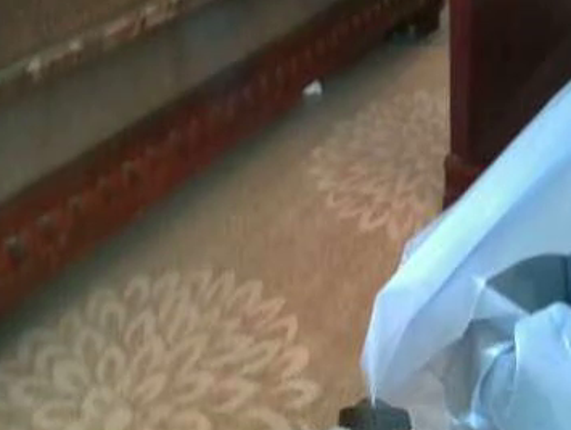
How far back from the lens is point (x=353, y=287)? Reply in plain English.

Roughly 68.8 centimeters.

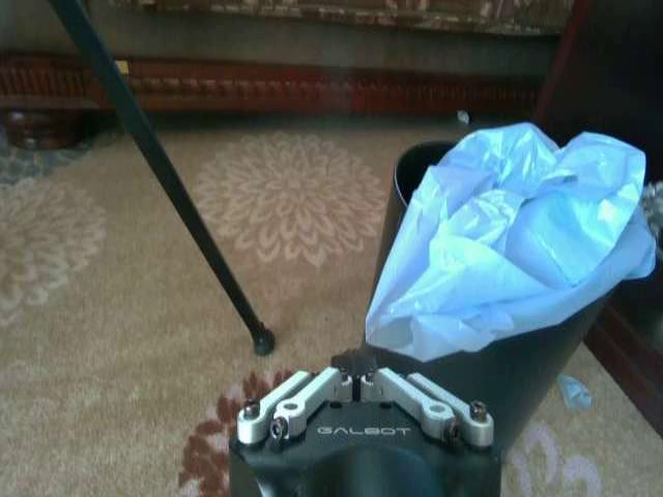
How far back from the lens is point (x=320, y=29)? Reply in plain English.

Roughly 82.1 centimeters.

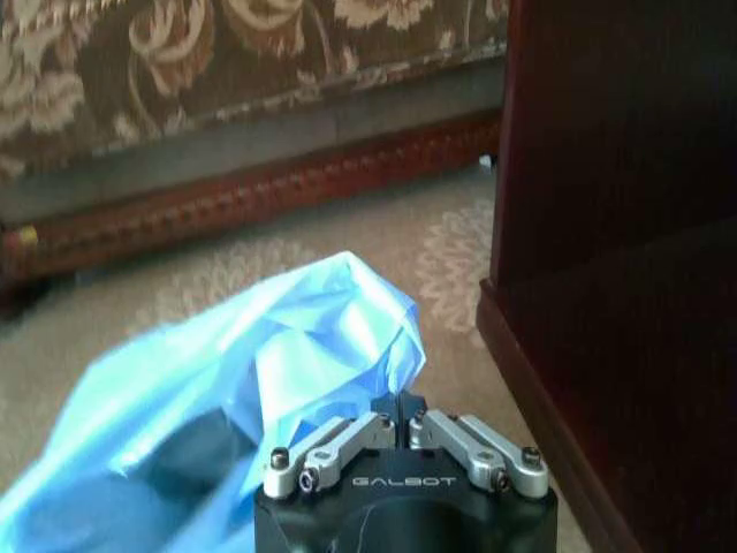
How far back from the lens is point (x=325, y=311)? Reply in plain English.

Roughly 23.2 centimeters.

